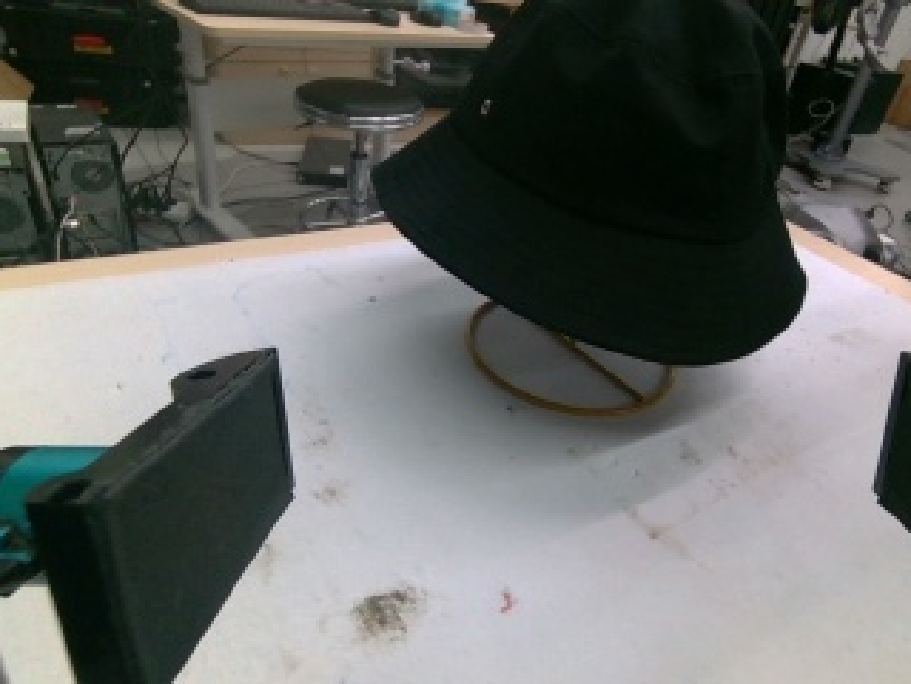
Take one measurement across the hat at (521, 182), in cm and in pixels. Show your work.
True size ≈ 23.2 cm
Opposite edges: (374, 182), (772, 182)
Size in the image = 772 − 374 = 398 px
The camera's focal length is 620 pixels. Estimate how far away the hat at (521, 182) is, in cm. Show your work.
Depth = focal length × true size / size in the image = 620 × 23.2 / 398 = 36.1 cm
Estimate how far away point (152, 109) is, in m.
2.436
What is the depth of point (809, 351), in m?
0.524
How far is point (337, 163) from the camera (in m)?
2.333
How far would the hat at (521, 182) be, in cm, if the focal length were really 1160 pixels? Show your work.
Depth = focal length × true size / size in the image = 1160 × 23.2 / 398 = 67.6 cm
